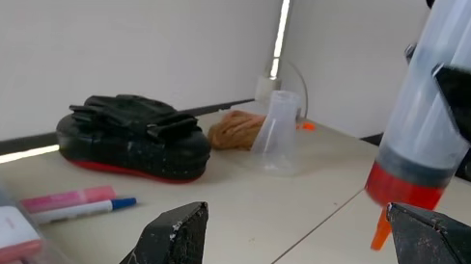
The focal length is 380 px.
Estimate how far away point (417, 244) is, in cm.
8.6
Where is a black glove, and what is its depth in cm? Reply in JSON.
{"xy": [135, 131], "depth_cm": 51.6}
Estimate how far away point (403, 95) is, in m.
0.18
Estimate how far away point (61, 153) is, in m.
0.54
